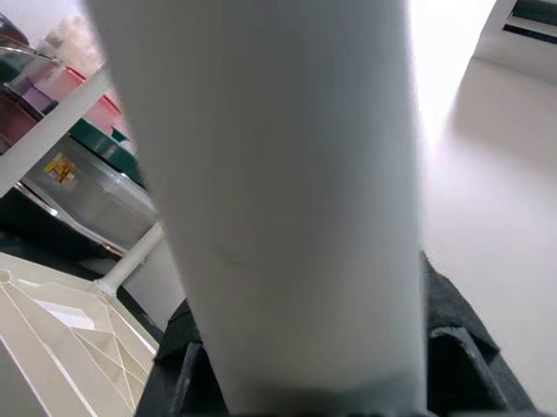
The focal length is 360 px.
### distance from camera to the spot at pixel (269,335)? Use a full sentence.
The z-distance from the camera to the spot at pixel (269,335) is 5.4 cm.

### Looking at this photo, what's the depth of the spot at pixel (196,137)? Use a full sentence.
By my estimate, the spot at pixel (196,137) is 4.7 cm from the camera.

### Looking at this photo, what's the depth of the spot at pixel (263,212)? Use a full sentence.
The estimated depth of the spot at pixel (263,212) from the camera is 4.6 cm.

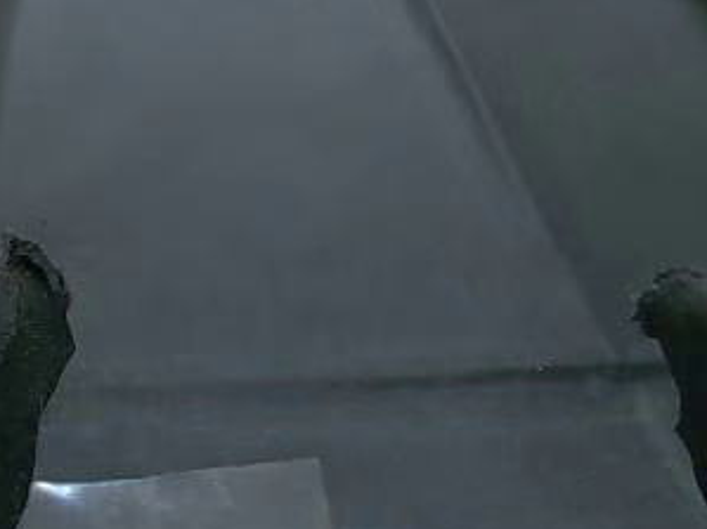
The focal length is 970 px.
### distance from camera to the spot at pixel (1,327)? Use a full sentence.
The z-distance from the camera to the spot at pixel (1,327) is 8.4 cm.

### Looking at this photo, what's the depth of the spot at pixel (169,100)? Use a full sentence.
By my estimate, the spot at pixel (169,100) is 26.8 cm from the camera.

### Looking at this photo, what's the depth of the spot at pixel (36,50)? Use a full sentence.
The estimated depth of the spot at pixel (36,50) from the camera is 27.5 cm.

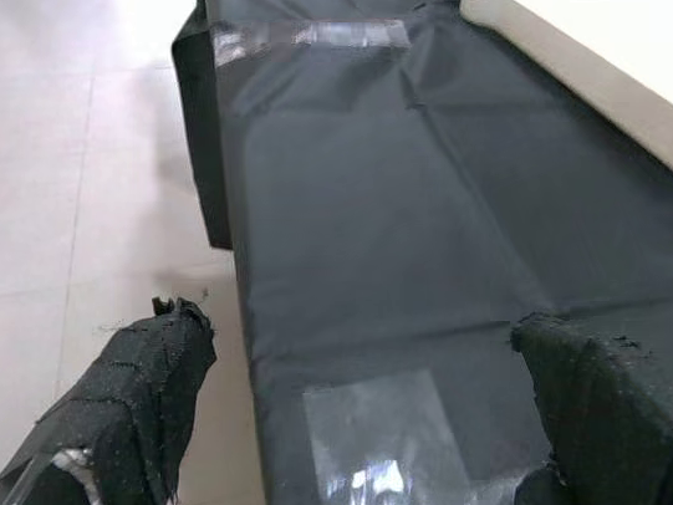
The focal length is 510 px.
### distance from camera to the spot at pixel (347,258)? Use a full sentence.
The z-distance from the camera to the spot at pixel (347,258) is 27.2 cm.

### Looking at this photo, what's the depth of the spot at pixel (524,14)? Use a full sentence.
By my estimate, the spot at pixel (524,14) is 48.3 cm from the camera.

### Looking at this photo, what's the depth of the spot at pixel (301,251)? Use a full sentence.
The estimated depth of the spot at pixel (301,251) from the camera is 27.3 cm.

